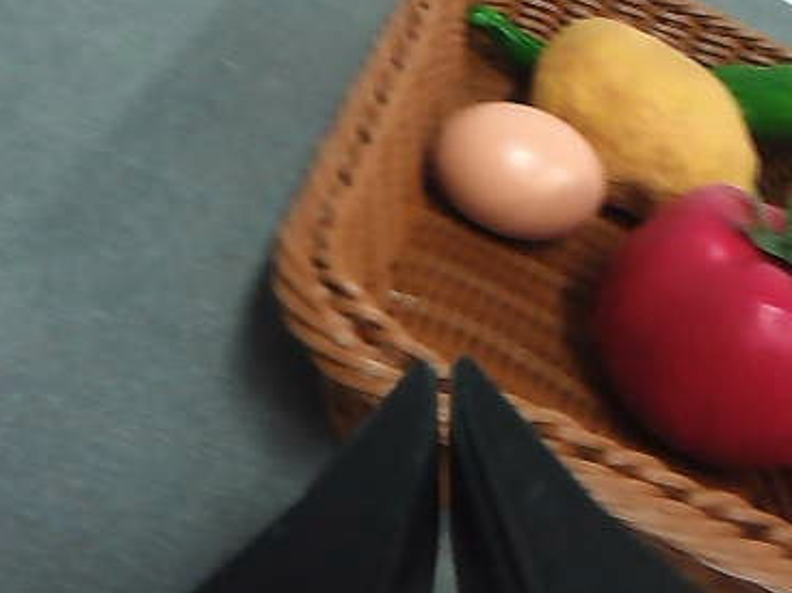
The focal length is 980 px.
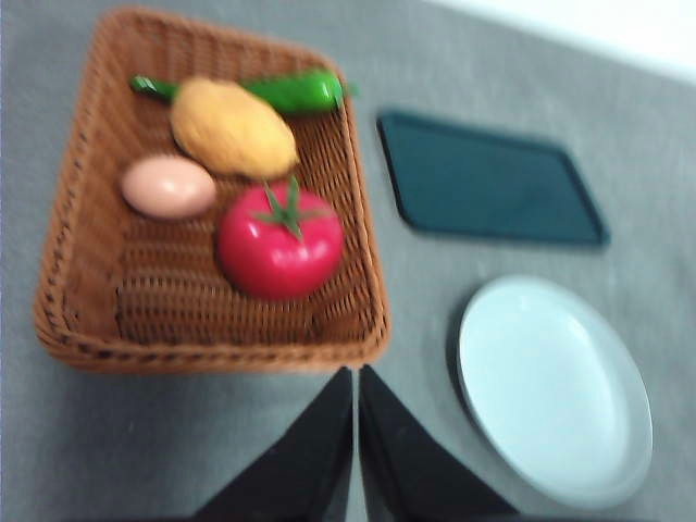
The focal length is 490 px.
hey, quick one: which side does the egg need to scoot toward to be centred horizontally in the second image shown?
right
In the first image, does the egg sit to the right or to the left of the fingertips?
right
